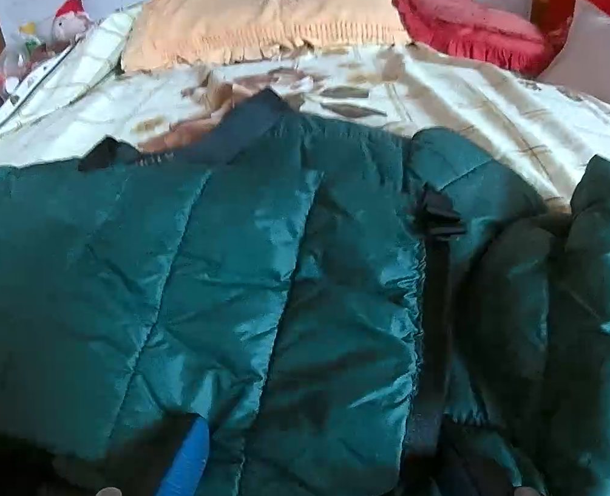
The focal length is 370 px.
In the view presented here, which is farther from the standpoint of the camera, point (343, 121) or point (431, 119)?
point (431, 119)

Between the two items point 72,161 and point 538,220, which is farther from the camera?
point 72,161

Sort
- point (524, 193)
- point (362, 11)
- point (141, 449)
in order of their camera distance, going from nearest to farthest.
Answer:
point (141, 449), point (524, 193), point (362, 11)

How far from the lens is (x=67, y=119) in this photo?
1.576 ft

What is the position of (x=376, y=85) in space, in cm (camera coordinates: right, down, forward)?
(7.7, -18.4, 38.7)

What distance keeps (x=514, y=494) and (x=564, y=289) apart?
0.074 m

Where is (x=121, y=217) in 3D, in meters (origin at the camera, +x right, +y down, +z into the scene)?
(-0.083, -0.017, 0.156)

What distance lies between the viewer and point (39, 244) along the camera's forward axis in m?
0.147

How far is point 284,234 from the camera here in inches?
5.40

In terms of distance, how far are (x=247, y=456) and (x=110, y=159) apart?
236mm

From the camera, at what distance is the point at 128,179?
0.177 meters

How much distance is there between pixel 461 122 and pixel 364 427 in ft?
0.912

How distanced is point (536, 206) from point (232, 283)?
152 millimetres

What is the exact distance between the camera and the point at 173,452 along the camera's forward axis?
80 millimetres

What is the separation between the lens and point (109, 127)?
39.4 cm

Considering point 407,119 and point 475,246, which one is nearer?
point 475,246

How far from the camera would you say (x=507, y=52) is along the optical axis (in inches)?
24.53

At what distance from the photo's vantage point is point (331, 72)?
43.4 cm

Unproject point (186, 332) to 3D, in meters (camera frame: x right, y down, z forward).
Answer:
(-0.039, 0.027, 0.116)

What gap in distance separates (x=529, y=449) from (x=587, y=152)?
0.321m

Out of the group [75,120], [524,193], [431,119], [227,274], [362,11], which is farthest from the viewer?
[362,11]

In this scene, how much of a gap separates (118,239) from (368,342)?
0.363ft

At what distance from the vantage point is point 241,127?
229 millimetres
